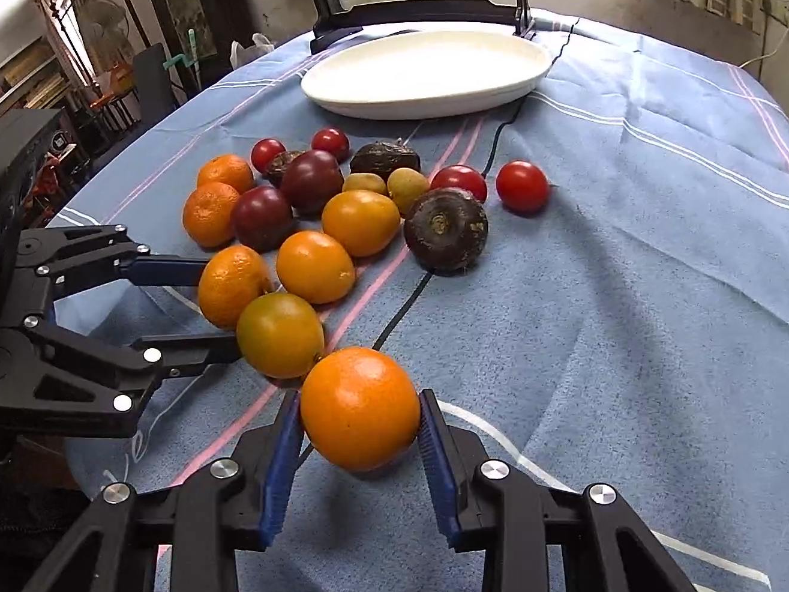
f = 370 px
Operator: Tell me which is smaller in real life, the dark brown wrinkled fruit seen at (447, 226) or the red tomato seen at (520, 183). Format: JSON
Robot: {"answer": "red tomato"}
Operator: is the yellow-green fruit seen at (374, 183) closer to the camera than the white plate seen at (443, 72) or farther? one word please
Format: JSON
Robot: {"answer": "closer"}
Operator: Using the red tomato seen at (520, 183) as the baseline, is the white plate seen at (443, 72) farther from the camera or closer to it? Format: JSON
Robot: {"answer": "farther"}
Operator: Which direction, right or left, would a robot push the yellow-green fruit seen at (374, 183) to get it to the red tomato seen at (520, 183)? Format: JSON
Robot: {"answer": "right"}
Operator: With respect to the image's vertical axis, is the white plate seen at (443, 72) displaced down or up from the yellow-green fruit seen at (374, 183)? Format: JSON
Robot: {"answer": "up"}
Operator: Could you work out how the red tomato seen at (520, 183) must move to reach the dark brown wrinkled fruit seen at (447, 226), in terms of the camera's left/right, up/down and forward/back? In centimetres, please. Count right and down and forward as positive. Format: JSON
Robot: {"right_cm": -4.6, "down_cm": 2.9, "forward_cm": -0.9}
